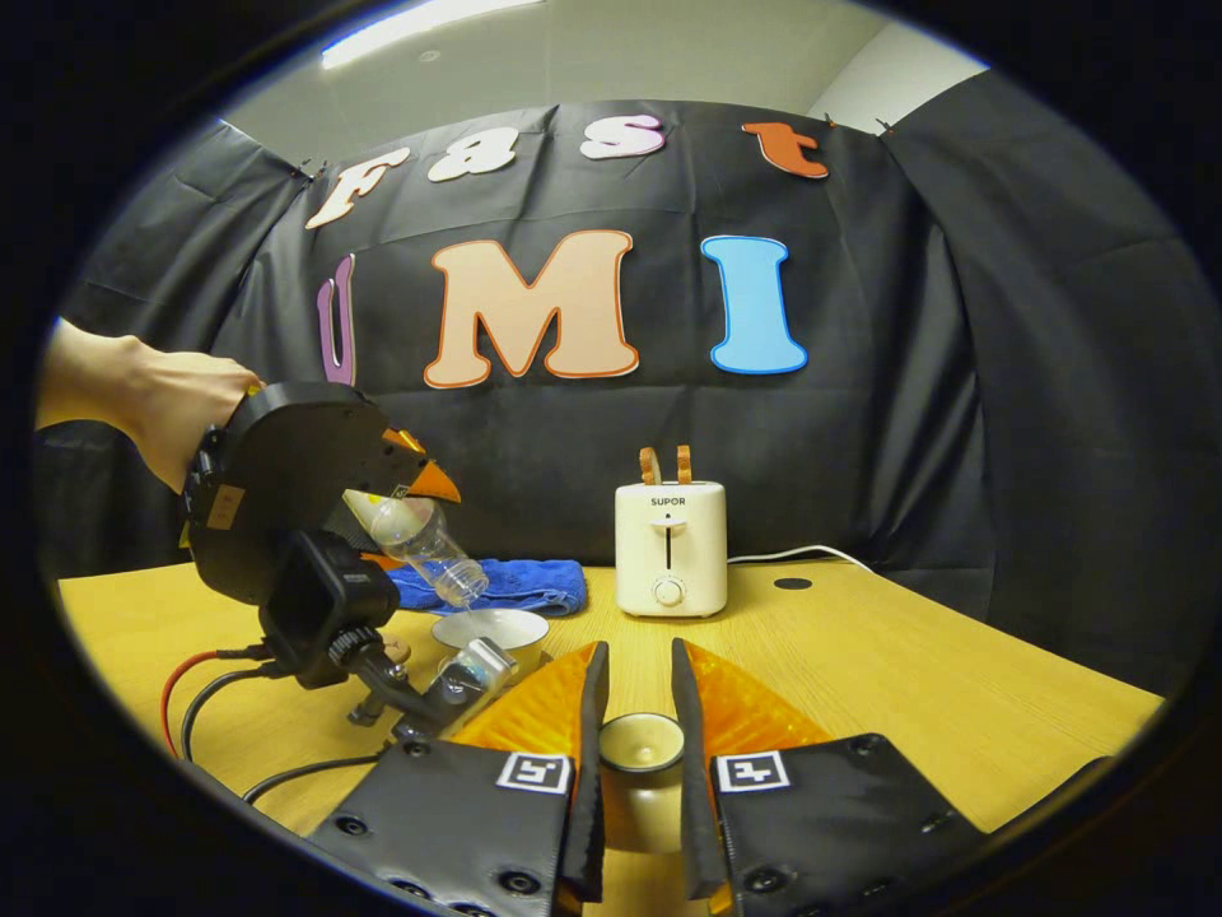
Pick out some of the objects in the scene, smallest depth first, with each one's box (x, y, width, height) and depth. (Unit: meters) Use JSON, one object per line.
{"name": "beige cup", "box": [432, 609, 118, 75], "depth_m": 0.267}
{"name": "white toaster", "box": [615, 481, 112, 137], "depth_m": 0.437}
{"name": "blue towel", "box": [388, 559, 199, 57], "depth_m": 0.471}
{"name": "orange letter", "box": [424, 231, 215, 157], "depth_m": 0.645}
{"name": "blue letter", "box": [701, 236, 106, 138], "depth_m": 0.649}

